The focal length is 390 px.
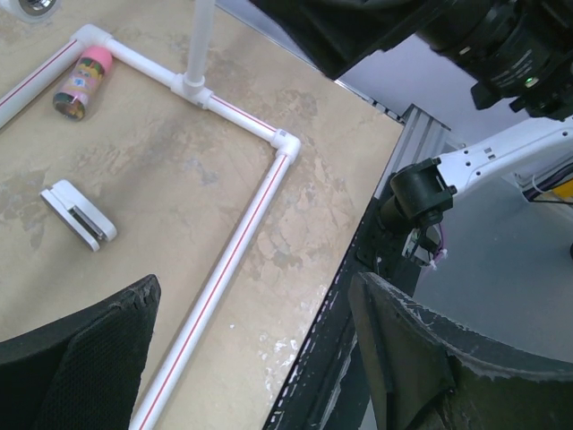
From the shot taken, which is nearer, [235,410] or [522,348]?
[235,410]

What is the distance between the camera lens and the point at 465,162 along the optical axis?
0.520 metres

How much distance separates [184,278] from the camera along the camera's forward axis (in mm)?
522

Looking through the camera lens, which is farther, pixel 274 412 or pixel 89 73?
pixel 89 73

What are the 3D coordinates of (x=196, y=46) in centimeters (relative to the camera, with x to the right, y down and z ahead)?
(-12.8, -24.0, 54.7)

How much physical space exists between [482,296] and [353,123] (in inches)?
15.25

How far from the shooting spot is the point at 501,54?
263 mm

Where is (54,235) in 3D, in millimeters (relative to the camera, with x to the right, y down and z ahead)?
(-303, 26, 494)

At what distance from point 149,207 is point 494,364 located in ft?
1.766

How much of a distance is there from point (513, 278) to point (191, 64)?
65.8 centimetres

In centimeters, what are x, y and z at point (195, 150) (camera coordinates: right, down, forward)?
(-14.5, -10.3, 61.4)

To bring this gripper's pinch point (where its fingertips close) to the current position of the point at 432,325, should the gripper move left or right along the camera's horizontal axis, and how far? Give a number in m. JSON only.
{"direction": "right", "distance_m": 0.045}

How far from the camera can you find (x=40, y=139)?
544mm

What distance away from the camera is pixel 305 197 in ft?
2.098

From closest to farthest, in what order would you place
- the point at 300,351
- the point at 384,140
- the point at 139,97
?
the point at 300,351, the point at 139,97, the point at 384,140

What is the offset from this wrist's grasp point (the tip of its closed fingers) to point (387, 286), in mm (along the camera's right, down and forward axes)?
(43, -2, -18)

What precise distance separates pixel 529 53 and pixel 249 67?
1.808ft

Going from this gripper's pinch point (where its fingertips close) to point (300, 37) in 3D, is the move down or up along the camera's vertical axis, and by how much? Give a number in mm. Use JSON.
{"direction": "up", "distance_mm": 145}

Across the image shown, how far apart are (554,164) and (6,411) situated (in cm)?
90.3

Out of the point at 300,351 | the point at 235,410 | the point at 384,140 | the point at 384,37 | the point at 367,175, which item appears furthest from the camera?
the point at 384,140

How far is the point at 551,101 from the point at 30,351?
1.195 feet

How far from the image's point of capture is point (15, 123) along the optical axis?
21.37 inches

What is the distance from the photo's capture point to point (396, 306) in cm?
11.1

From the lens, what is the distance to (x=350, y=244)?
0.627 metres

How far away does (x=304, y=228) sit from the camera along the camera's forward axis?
61.3 cm

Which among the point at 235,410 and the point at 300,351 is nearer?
the point at 235,410

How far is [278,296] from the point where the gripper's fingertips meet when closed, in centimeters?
41.4
